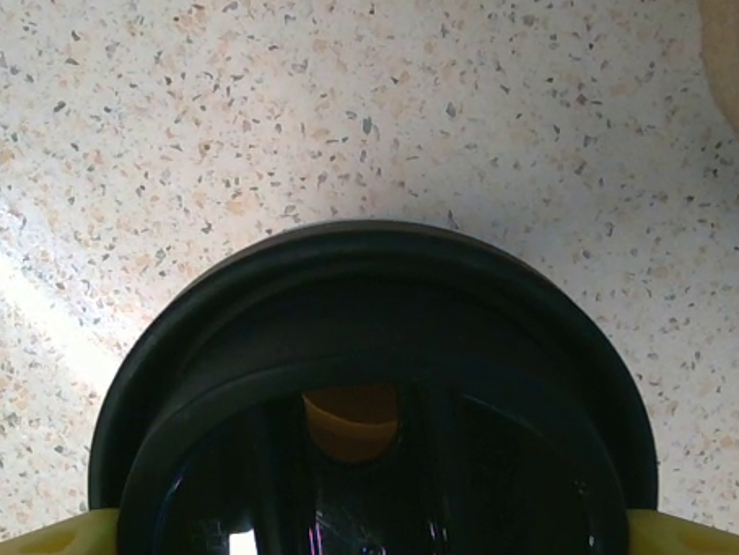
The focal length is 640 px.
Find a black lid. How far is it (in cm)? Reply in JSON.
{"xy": [446, 554], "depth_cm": 8.5}
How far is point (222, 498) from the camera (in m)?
0.084
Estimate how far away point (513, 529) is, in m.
0.084
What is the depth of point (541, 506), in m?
0.083
